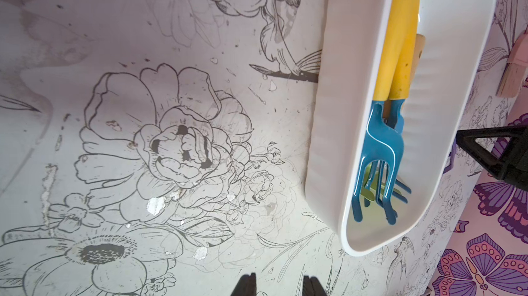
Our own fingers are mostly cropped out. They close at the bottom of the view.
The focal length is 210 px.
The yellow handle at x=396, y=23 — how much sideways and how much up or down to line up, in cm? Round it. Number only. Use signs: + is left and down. [-8, -11]
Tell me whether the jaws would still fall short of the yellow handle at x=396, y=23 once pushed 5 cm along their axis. yes
